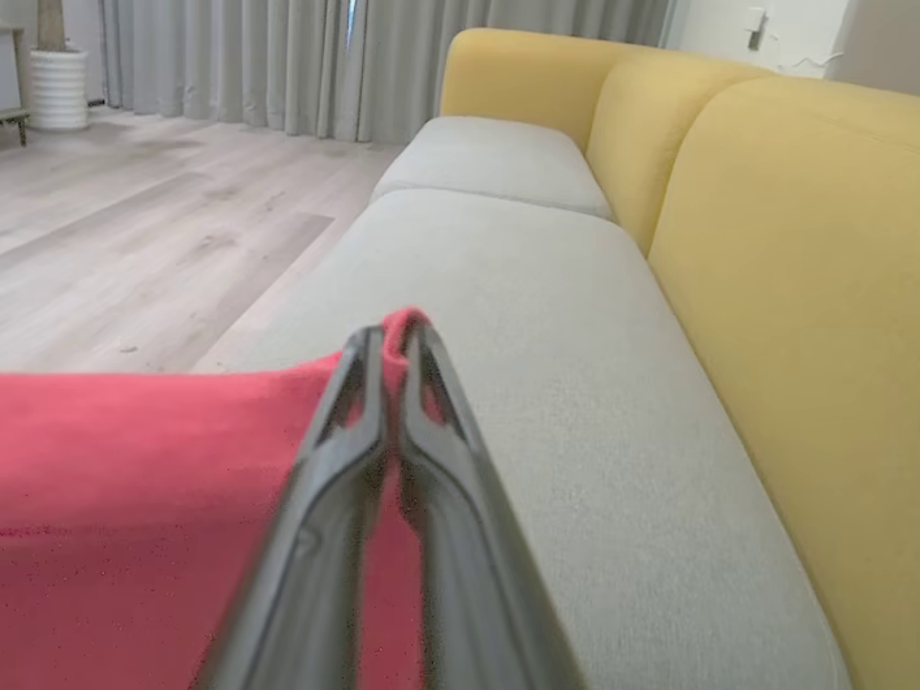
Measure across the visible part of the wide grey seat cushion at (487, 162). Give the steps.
True size ≈ 52.0 cm
Opposite edges: (398, 156), (591, 171)
Size in the image = √((591 - 398)² + (171 - 156)²) = 194 px
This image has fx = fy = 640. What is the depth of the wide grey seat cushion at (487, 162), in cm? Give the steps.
Distance = focal length · true size / size in the image = 640 · 52.0 / 194 = 171.5 cm
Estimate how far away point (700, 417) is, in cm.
66.0
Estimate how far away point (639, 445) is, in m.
0.584
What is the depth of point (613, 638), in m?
0.415
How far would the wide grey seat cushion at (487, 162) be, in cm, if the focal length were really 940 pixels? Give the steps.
Distance = focal length · true size / size in the image = 940 · 52.0 / 194 = 252.0 cm
